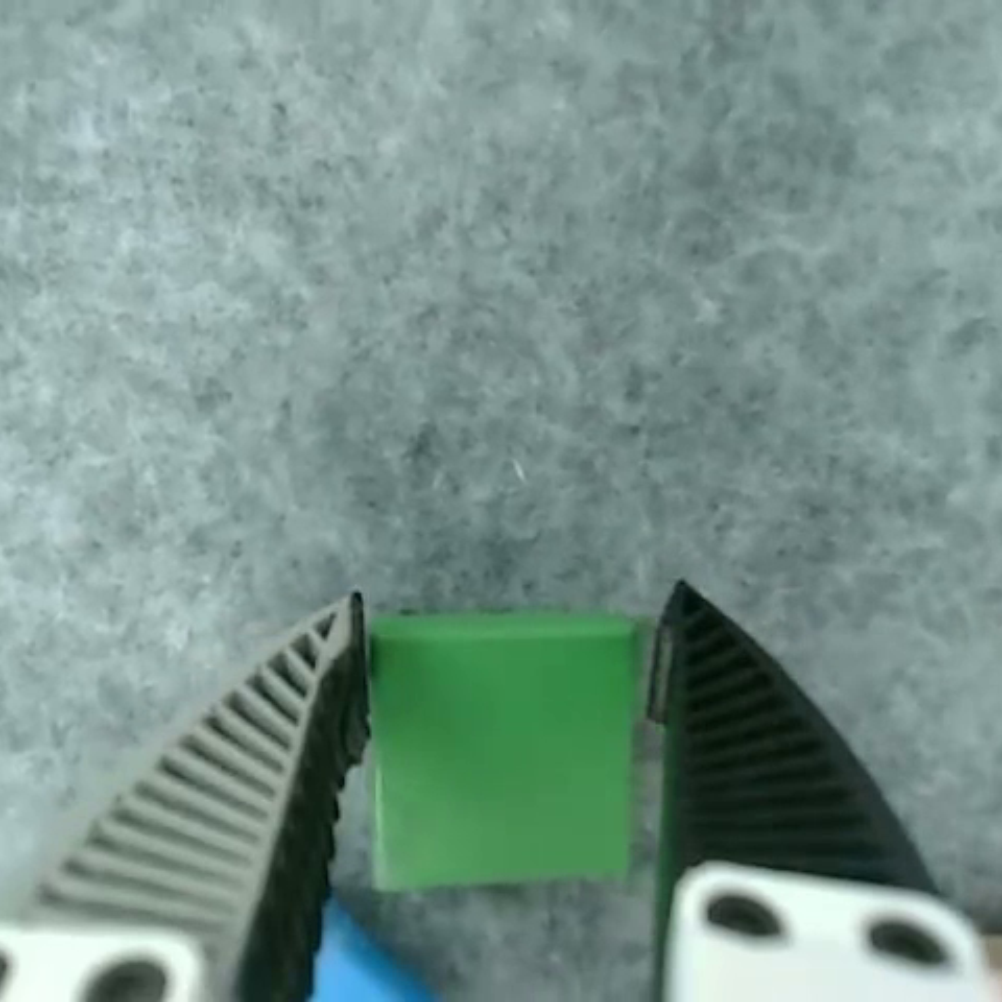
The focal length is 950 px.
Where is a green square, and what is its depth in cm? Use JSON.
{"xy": [502, 714], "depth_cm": 12.6}
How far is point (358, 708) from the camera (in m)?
0.118
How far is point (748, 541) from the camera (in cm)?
13.9
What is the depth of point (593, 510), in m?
0.135
